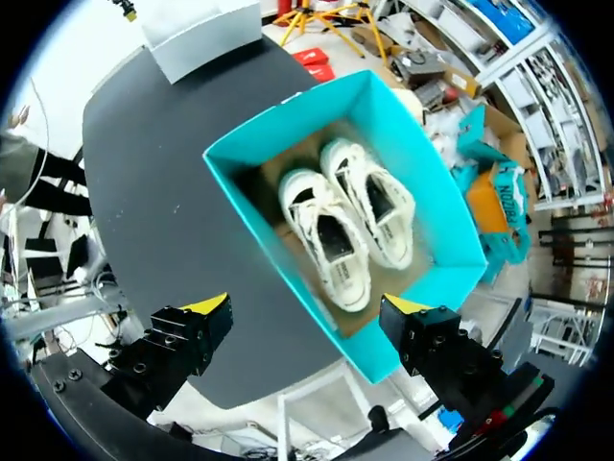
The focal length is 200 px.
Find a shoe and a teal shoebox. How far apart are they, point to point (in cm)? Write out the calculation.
Shoe: at (317, 213), depth ≈ 29.5 cm
Teal shoebox: at (359, 100), depth ≈ 31.3 cm
Gap in the image plane ≈ 22.8 cm
Depth gap = 31.3 - 29.5 = 1.8 cm
Straight-line distance = sqrt(gap in the image plane^2 + depth gap^2) = sqrt(22.8^2 + 1.8^2) = 22.9 cm
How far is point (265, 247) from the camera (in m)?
0.220
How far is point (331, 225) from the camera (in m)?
0.333
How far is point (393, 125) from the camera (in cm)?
28.8
